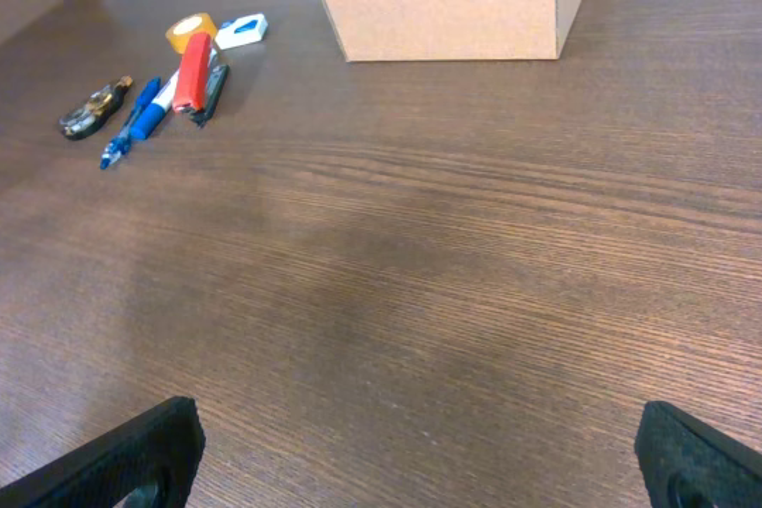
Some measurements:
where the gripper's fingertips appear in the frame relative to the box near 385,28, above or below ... below
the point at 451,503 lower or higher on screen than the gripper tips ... lower
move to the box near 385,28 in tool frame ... 3.1 cm to the left, then 8.3 cm up, then 35.0 cm forward
